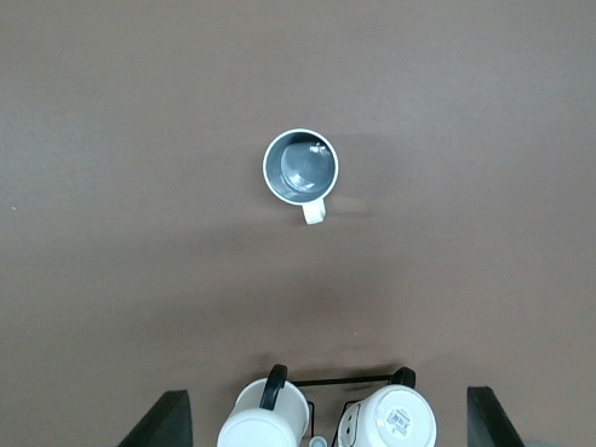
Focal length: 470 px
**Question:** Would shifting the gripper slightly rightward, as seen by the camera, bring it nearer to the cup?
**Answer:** yes

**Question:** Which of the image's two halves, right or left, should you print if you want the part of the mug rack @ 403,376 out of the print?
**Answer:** left

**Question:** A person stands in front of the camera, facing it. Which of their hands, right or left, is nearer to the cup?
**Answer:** left

